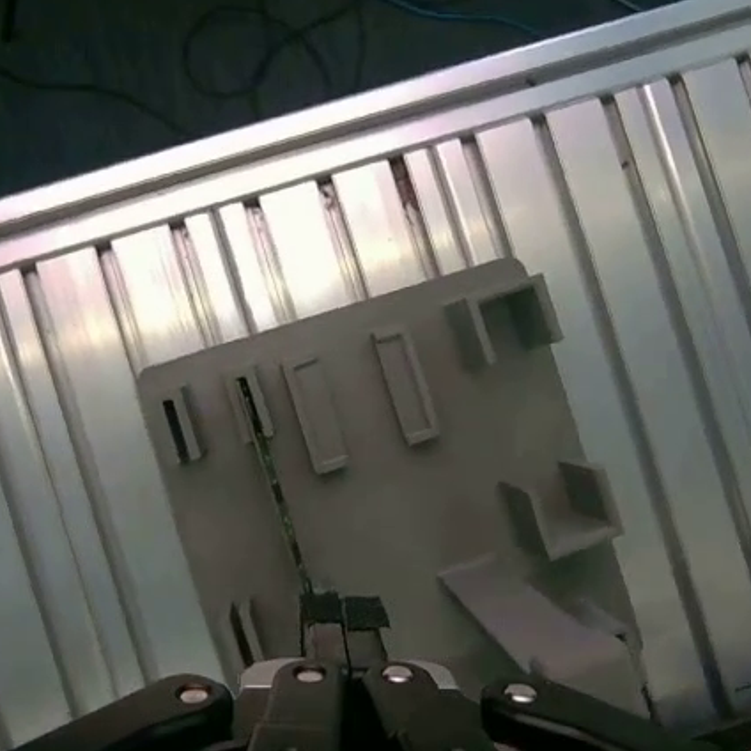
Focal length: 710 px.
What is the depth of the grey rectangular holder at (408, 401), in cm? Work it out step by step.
Physical span ≈ 20.5 cm
Edges: (194, 574), (582, 457)
Apparent span = √((582 − 194)² + (574 − 457)²) = 405 px
Depth = focal length × physical span / apparent span = 710 × 20.5 / 405 = 35.9 cm
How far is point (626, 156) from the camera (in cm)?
37.7
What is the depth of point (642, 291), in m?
0.369
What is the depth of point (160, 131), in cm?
118.7
